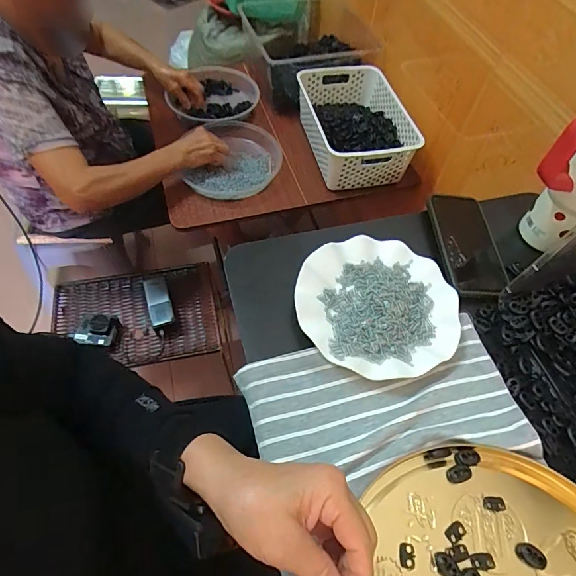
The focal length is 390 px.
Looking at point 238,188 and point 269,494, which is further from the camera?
point 238,188

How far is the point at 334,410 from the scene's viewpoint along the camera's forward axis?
0.403 metres

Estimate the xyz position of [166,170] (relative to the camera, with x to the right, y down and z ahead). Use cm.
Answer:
(-24.9, -24.1, 80.4)

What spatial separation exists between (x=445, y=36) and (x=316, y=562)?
939 mm

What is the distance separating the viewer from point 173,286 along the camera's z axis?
0.959m

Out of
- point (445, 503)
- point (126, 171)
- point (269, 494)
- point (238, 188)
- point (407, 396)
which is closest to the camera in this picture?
point (269, 494)

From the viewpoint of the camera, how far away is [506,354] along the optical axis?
0.444 meters

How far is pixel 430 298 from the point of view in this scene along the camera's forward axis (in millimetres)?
470

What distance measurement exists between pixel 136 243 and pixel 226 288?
393 mm

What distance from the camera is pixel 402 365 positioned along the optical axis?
0.416 m

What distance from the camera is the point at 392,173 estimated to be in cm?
86.7

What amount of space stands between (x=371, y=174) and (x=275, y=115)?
0.377m

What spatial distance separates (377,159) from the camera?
0.814m

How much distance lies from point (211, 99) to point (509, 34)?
2.461ft

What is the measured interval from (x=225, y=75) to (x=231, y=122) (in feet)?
0.672

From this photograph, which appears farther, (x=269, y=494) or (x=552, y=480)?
(x=552, y=480)

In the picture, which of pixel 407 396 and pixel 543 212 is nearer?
pixel 407 396

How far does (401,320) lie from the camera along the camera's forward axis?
438 mm

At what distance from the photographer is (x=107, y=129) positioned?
939 mm

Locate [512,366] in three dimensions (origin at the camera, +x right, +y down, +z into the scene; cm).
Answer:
(24.9, 8.7, 43.6)

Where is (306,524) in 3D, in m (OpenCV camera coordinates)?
(0.012, 0.157, 0.260)

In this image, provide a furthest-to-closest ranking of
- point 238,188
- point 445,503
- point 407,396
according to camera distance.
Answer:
point 238,188, point 407,396, point 445,503

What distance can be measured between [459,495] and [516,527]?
51 mm
